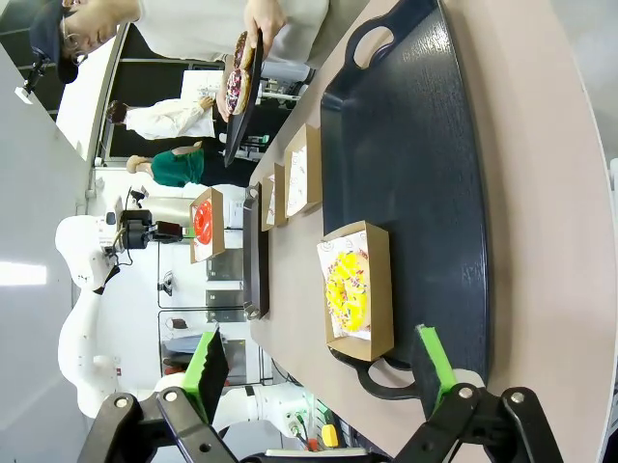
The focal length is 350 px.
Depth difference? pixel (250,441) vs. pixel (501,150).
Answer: 366.6 centimeters.
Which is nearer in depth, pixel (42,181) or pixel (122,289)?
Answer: Pixel (42,181).
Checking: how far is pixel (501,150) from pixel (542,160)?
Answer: 3.9 centimeters.
